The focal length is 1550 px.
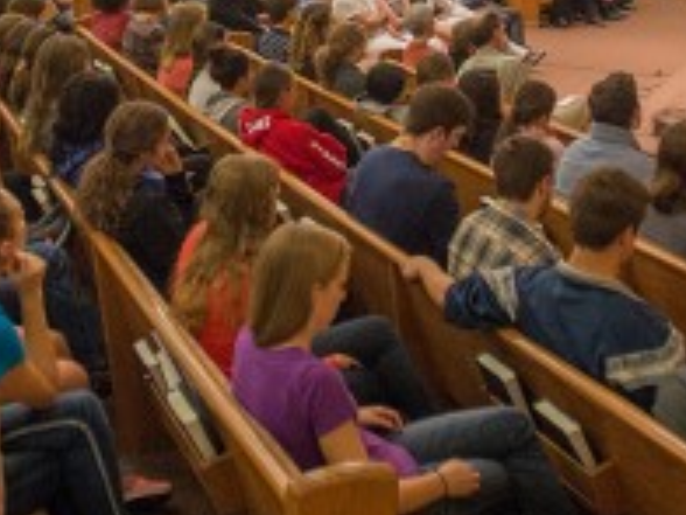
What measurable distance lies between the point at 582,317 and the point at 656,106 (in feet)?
23.2

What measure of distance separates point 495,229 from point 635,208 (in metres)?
0.45

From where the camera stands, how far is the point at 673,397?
3.11 meters

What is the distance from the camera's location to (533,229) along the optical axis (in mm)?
3672

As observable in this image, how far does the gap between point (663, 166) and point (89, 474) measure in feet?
6.47

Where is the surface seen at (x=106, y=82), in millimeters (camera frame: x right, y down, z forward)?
(-696, -515, 4521)

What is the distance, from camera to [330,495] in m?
2.43

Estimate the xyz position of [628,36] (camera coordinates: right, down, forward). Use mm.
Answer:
(2611, -2050, 14702)

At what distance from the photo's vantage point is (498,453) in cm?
308

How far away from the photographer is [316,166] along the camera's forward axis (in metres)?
5.03

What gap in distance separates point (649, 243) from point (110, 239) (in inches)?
55.3

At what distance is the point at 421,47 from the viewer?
9944 mm

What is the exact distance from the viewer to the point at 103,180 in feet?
13.1

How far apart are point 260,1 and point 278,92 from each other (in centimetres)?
513

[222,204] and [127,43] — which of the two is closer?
[222,204]

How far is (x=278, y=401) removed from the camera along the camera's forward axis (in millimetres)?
2815

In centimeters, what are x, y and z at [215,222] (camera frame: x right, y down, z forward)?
(-28, -8, 341)

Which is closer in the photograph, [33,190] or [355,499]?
[355,499]

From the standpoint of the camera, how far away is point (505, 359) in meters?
3.41

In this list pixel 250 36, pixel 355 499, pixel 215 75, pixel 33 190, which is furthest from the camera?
pixel 250 36

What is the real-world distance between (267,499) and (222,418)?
6.6 inches

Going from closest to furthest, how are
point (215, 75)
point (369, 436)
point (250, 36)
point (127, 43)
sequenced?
point (369, 436) → point (215, 75) → point (127, 43) → point (250, 36)

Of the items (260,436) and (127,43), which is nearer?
(260,436)
